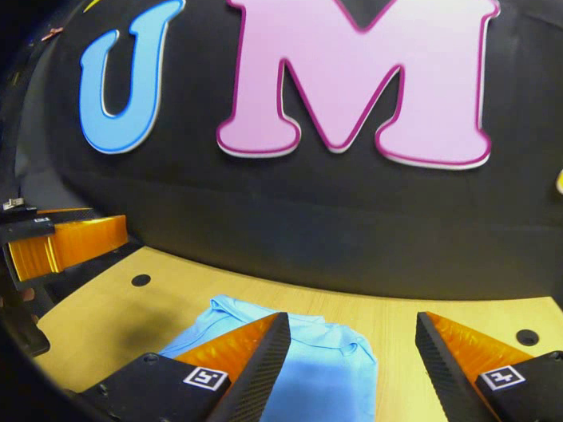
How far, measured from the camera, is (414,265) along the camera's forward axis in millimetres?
369

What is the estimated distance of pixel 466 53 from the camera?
18.5 cm

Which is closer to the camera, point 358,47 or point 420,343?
point 420,343

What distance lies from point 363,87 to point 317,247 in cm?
28.1

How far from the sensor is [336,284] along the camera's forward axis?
0.46 metres

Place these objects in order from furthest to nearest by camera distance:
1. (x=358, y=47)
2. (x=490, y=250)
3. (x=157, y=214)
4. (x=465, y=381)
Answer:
1. (x=157, y=214)
2. (x=490, y=250)
3. (x=358, y=47)
4. (x=465, y=381)

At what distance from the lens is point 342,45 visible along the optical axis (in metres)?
0.24

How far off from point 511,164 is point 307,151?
276 millimetres

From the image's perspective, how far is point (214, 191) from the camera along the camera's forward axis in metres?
0.40

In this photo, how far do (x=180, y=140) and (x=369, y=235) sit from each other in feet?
1.09

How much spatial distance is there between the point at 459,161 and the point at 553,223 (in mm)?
229

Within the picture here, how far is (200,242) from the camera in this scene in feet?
1.68

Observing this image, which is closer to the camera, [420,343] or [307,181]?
[420,343]

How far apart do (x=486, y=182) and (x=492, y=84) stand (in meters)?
0.15

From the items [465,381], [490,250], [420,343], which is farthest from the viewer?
[490,250]

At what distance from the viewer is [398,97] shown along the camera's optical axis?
0.805ft

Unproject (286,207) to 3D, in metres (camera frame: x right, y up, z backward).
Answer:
(0.007, 0.006, -0.375)

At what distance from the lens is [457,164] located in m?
0.26

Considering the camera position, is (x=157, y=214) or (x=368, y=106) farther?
(x=157, y=214)

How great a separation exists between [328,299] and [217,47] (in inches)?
20.76

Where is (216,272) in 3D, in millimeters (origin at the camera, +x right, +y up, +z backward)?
(-159, -161, -582)

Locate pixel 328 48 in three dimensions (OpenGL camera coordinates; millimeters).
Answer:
(41, 219, -244)

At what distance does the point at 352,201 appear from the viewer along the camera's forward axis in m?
0.33
